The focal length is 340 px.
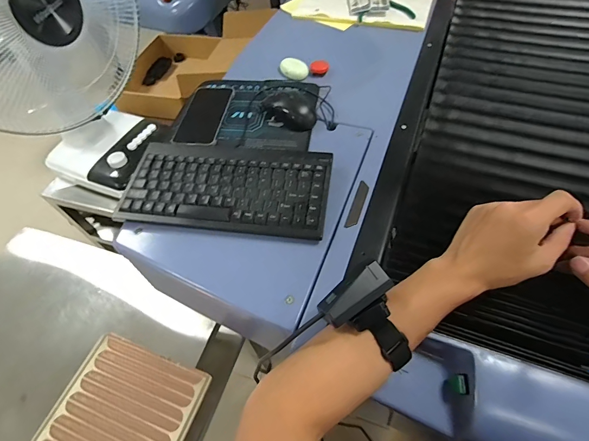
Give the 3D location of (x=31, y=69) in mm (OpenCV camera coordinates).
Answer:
(-589, -339, 754)

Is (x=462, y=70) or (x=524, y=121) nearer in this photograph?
(x=524, y=121)

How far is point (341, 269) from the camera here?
41.8cm

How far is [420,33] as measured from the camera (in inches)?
29.30

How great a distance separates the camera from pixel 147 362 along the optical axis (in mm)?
639

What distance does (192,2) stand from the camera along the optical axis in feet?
4.537

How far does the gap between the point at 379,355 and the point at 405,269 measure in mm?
130

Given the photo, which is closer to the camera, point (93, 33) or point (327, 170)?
point (327, 170)

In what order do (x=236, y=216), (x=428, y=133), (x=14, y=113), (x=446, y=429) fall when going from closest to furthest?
(x=446, y=429) → (x=236, y=216) → (x=428, y=133) → (x=14, y=113)

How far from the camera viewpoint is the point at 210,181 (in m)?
0.490

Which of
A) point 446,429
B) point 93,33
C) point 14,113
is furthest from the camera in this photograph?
point 93,33

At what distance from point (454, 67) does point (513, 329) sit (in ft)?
1.743

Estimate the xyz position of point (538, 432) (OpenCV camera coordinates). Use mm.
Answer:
(252, 219, 349)

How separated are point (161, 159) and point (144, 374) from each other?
404 millimetres

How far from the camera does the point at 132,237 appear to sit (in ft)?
1.556

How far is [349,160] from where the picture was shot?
53.5 centimetres

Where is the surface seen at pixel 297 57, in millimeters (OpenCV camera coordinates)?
(7, -375, 773)

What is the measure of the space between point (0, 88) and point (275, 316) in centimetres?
76.6

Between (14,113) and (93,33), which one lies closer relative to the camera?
(14,113)

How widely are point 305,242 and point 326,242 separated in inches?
1.12

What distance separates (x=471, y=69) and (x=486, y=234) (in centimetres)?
49.3

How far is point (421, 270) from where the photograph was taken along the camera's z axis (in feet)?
1.136

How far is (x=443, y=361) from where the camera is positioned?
1.215 ft
